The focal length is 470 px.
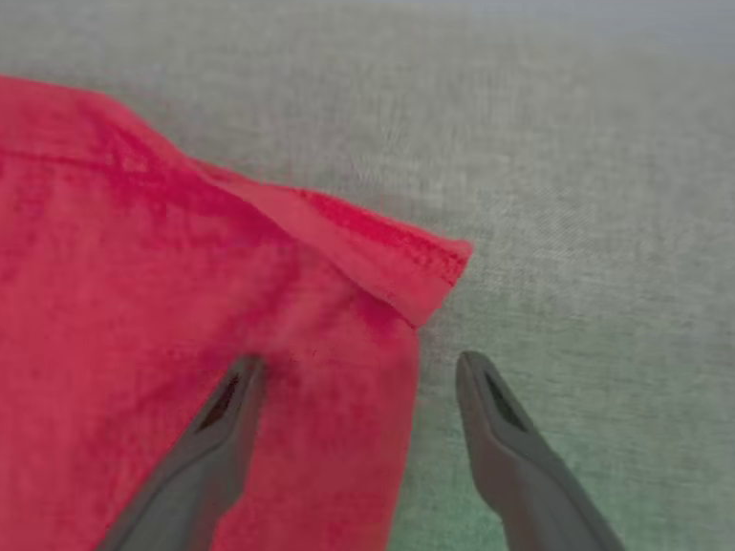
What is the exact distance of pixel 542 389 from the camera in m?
0.138

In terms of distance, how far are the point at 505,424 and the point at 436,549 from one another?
0.059m

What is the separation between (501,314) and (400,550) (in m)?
0.071

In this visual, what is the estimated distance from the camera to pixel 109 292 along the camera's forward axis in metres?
0.111

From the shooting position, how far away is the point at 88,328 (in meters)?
0.111

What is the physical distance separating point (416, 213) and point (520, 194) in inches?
1.32

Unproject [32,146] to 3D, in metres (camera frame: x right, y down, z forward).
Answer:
(-0.090, -0.035, 0.122)

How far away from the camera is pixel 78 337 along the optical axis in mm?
111

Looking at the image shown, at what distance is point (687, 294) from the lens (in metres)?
0.149

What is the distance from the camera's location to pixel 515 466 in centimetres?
7.7

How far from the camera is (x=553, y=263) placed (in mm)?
149

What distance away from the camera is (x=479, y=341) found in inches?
5.54

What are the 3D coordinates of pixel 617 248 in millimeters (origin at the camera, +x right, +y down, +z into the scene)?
(78, -8, 151)

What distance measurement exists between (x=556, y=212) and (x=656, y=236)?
32 mm

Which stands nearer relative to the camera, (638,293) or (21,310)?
(21,310)

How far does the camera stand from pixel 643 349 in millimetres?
144

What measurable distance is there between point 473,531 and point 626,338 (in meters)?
0.072

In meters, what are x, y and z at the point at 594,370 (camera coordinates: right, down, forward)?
(0.066, 0.028, 0.141)

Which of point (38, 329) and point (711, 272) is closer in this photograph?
point (38, 329)

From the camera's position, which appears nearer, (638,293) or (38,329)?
(38,329)

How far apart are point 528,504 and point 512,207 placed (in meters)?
0.100
